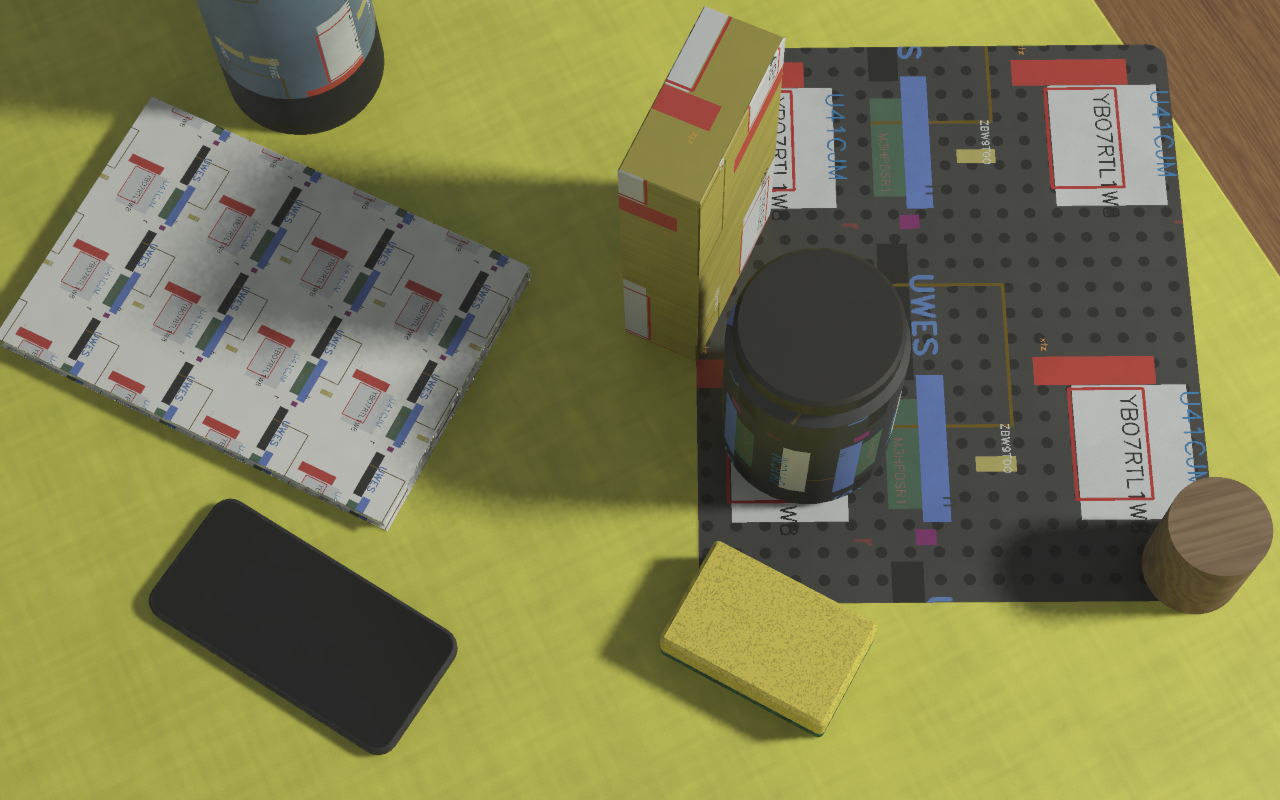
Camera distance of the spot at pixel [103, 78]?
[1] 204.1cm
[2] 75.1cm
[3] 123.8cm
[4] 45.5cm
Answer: 3
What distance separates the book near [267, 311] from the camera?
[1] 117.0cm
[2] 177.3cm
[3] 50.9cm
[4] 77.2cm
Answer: 1
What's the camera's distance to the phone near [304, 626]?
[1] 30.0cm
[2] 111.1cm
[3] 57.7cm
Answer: 2
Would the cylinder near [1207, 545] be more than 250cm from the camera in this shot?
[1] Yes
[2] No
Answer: 2
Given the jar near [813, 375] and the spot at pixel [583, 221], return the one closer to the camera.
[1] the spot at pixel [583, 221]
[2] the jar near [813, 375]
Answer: 2
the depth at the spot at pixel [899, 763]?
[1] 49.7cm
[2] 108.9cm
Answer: 2
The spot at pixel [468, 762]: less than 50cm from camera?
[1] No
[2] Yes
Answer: 1
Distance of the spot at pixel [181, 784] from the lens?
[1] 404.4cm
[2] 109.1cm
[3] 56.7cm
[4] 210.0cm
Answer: 2
